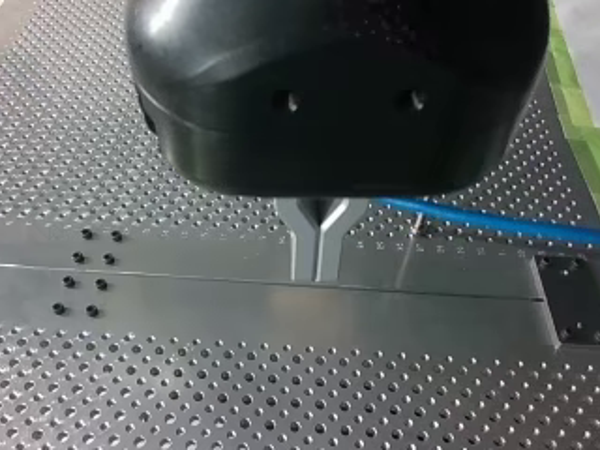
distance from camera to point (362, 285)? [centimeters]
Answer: 54.5 centimeters.
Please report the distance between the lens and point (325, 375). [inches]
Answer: 18.9 inches.
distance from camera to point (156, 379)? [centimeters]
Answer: 46.7 centimeters.
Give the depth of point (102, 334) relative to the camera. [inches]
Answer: 19.4 inches.
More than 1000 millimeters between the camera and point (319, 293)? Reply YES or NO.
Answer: NO.
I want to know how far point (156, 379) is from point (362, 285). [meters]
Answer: 0.208 meters.
